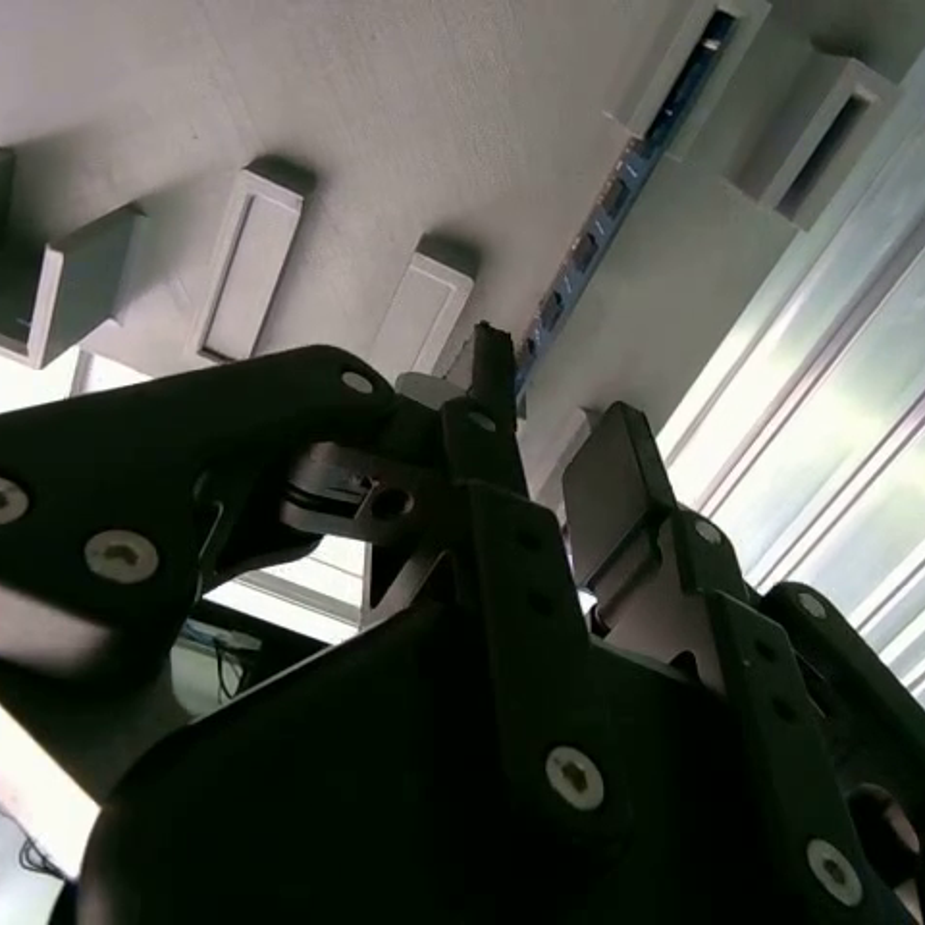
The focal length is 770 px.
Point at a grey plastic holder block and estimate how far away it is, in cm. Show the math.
Position in the image: (261, 220)
Opposite edges: (214, 252), (282, 273)
Size in pixels = sqrt((282 - 214)**2 + (273 - 252)**2) = 71 px
Actual size ~ 1.8 cm
Distance from the camera = focal length * actual size / size in pixels = 770 * 1.8 / 71 = 19.5 cm
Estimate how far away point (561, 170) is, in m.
0.196
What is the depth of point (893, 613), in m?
0.280
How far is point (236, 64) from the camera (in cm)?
18.5
